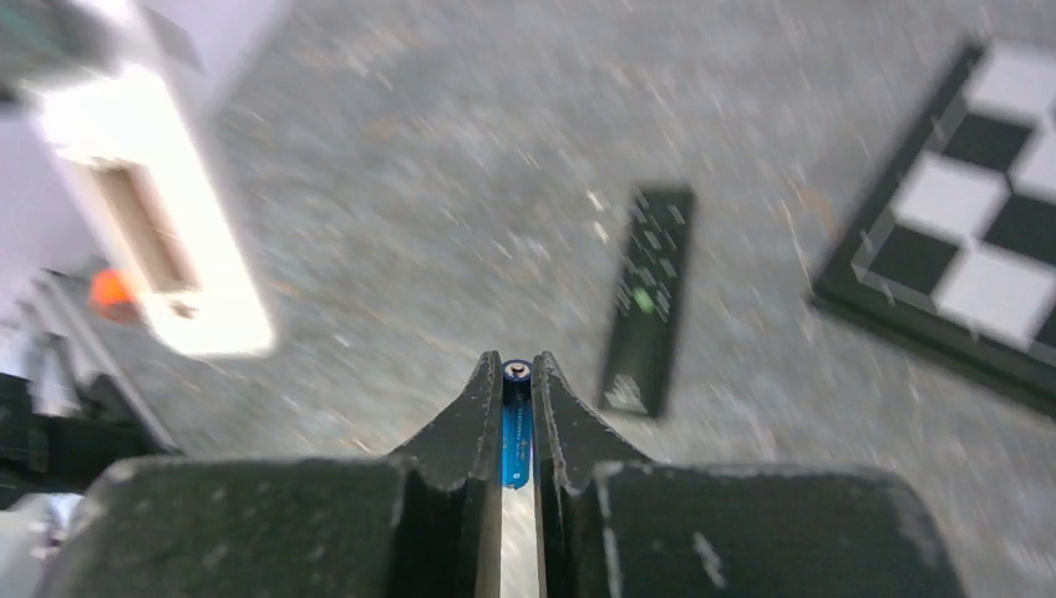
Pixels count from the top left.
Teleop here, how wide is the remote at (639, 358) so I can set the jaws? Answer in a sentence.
The span of the remote at (639, 358) from edge to edge is 0.04 m.
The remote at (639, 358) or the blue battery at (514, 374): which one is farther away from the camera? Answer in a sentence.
Between the remote at (639, 358) and the blue battery at (514, 374), the greater distance from the camera belongs to the remote.
